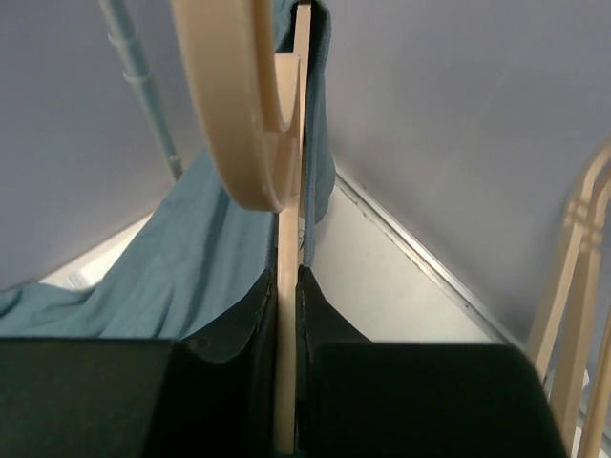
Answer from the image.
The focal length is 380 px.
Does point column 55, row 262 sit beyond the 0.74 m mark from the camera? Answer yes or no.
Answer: No
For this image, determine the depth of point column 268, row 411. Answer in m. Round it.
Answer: 0.09 m
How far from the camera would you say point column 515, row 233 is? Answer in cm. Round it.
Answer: 42 cm
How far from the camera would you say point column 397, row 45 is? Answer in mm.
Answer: 409 mm
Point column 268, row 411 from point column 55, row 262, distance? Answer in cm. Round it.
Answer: 51 cm
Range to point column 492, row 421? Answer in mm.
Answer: 30 mm
